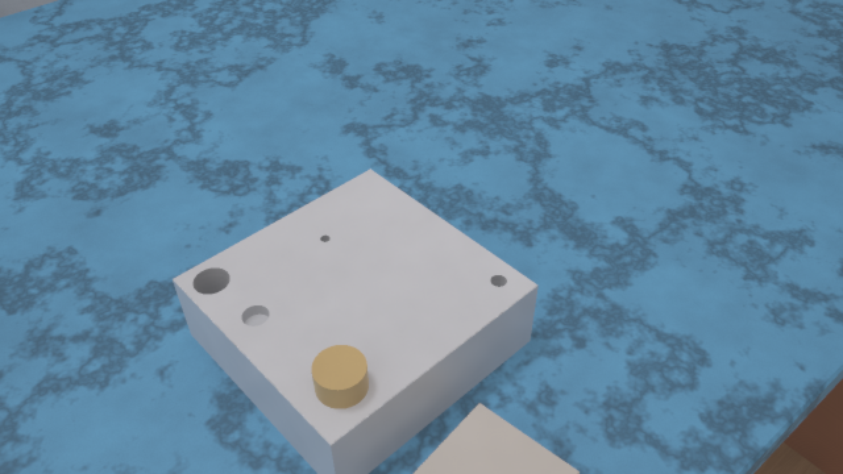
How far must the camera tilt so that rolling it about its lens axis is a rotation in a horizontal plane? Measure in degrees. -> 47°
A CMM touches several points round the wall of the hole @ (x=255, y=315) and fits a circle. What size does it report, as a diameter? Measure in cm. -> 1.5 centimetres
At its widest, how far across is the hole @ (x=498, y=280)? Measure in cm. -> 0.9 centimetres
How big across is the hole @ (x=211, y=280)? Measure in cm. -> 2.1 centimetres
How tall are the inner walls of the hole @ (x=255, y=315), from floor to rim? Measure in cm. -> 0.7 centimetres
